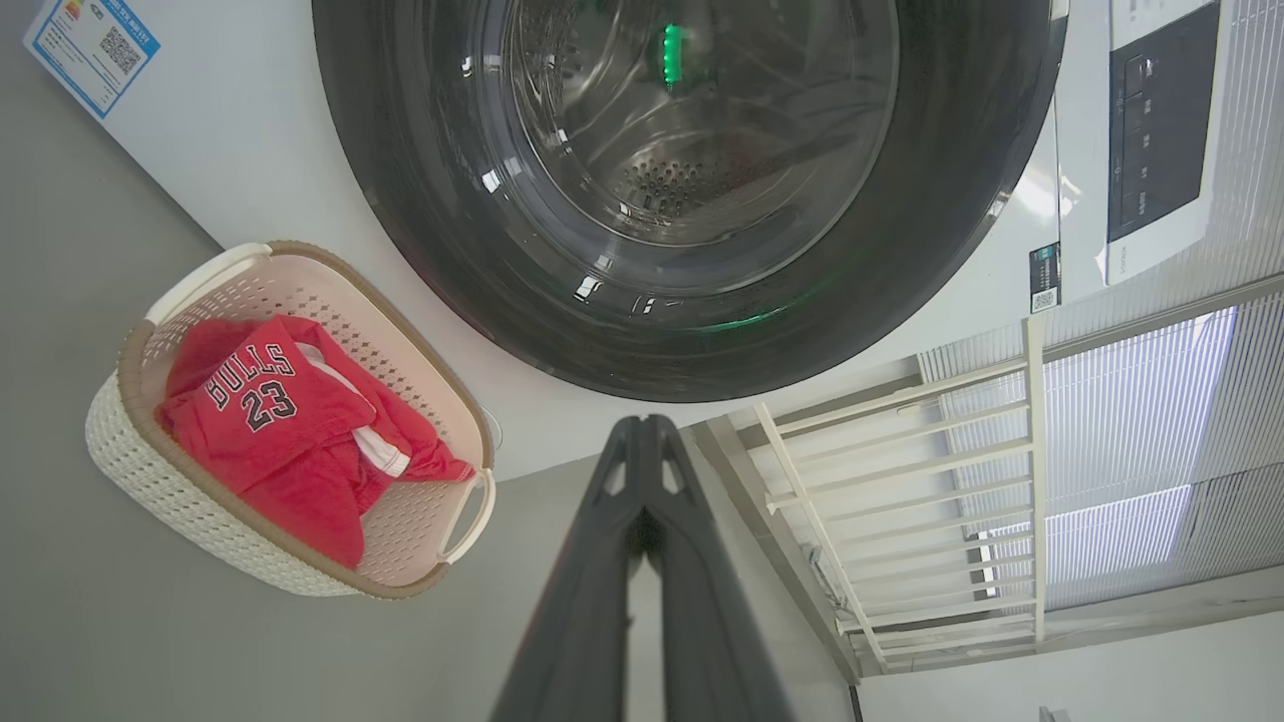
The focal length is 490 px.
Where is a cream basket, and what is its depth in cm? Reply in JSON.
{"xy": [269, 279], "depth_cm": 42.7}
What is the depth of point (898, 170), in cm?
36.8
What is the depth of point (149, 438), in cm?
29.9
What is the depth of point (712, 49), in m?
0.39
